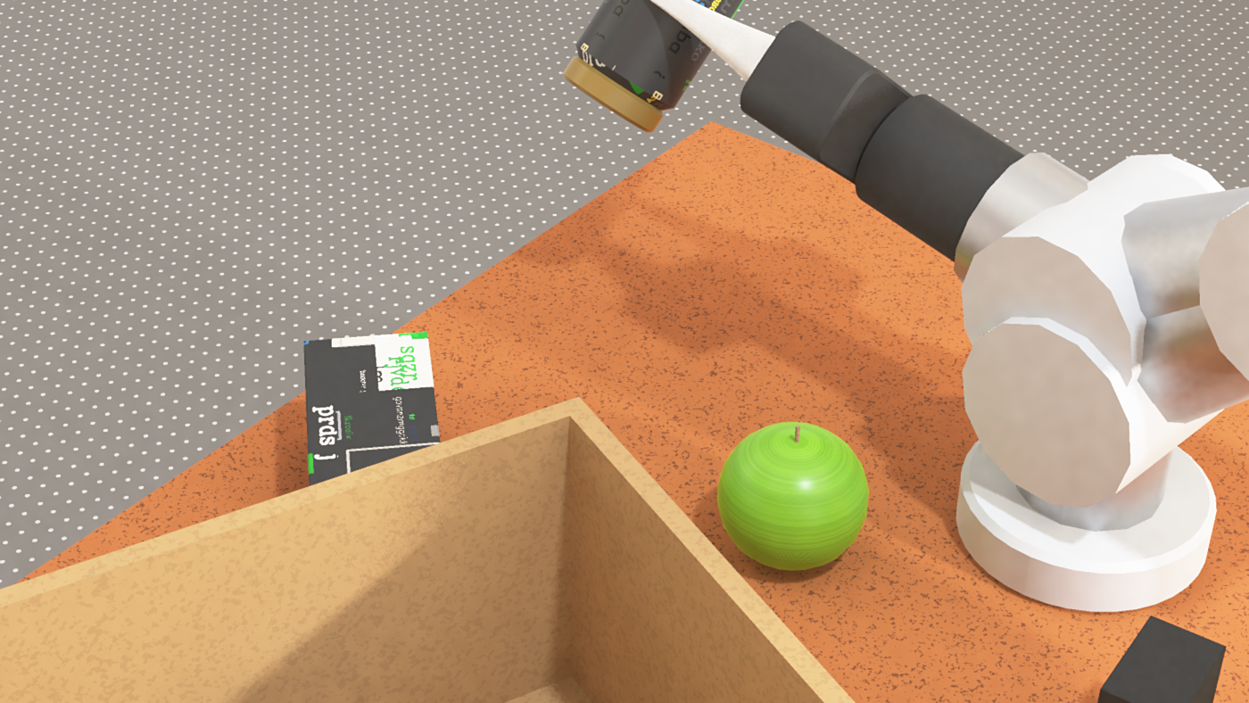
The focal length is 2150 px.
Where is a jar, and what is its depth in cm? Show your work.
Location: (640, 58)
Endpoints: (587, 27), (684, 90)
Span in the image = sqrt((684 - 587)^2 + (90 - 27)^2) = 116 px
Actual span: about 6.6 cm
Distance from the camera = focal length * actual span / span in the image = 2150 * 6.6 / 116 = 122.3 cm
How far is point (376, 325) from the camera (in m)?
2.54
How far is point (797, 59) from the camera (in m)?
1.12
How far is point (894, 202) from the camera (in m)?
1.14
